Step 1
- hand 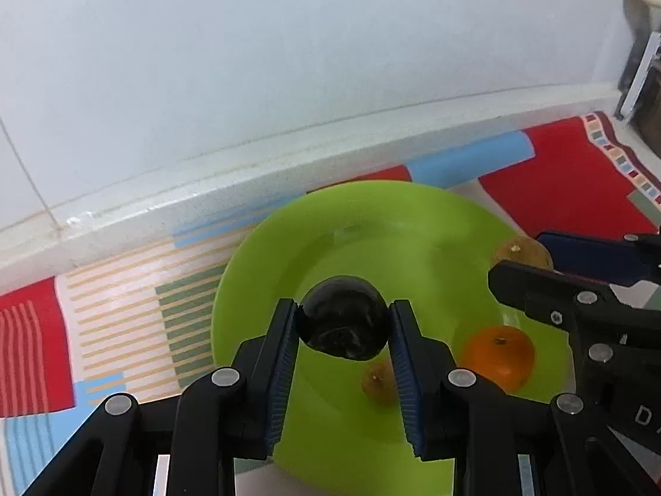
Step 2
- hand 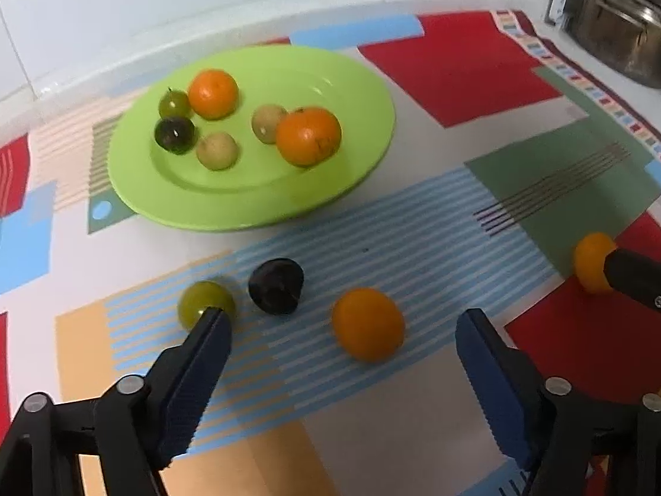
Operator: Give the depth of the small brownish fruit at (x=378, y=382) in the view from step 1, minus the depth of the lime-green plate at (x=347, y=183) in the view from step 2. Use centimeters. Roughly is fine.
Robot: -4
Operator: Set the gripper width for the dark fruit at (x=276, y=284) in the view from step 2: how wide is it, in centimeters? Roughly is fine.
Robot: 3
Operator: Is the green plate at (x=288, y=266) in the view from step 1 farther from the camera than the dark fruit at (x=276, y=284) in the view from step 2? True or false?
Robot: True
